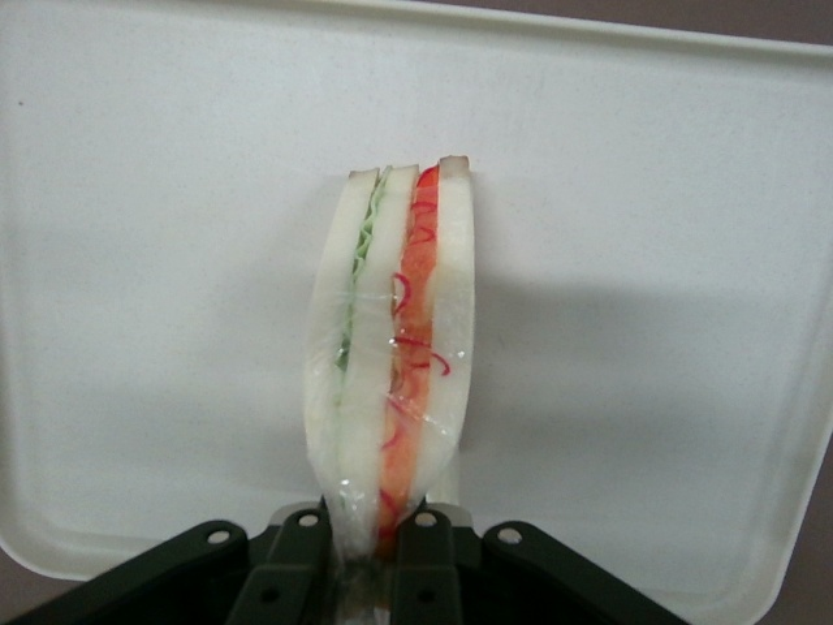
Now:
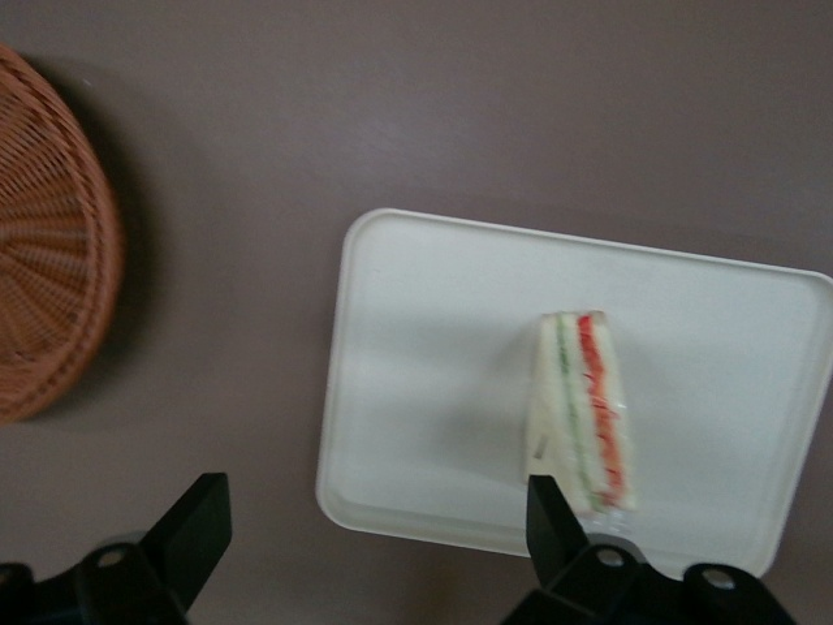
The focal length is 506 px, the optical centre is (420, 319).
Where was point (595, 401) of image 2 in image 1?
[403, 331]
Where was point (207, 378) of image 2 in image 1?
out of view
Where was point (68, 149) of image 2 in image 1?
out of view
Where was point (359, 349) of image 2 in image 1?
[24, 261]
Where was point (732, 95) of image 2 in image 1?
out of view
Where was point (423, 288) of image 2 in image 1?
[117, 135]
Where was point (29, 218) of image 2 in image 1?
out of view
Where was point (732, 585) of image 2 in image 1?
on the gripper
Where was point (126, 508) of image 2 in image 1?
out of view
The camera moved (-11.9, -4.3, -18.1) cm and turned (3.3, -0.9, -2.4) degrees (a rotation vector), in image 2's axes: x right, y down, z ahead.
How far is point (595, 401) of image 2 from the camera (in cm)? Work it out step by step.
Same point in image 1: (403, 331)
Lens distortion: small
Without the rotation = (403, 331) rotated by (-3.3, 0.9, 2.4) degrees = (410, 360)
Parallax in x = 410 - 595 = -185 px
Pixels from centre = 410 - 420 = -10 px
Depth = (focal length * move right - pixels from centre * move ahead) / parallax = (506 * (-11.9) - (-10) * (-18.1)) / (-185) = (-6021.4 - 181) / (-185) = -6202.4 / (-185) = 33.5 cm
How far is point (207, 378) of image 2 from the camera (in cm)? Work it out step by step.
Same point in image 1: out of view, so can't triangulate
Depth by eye ≈ 41.3 cm
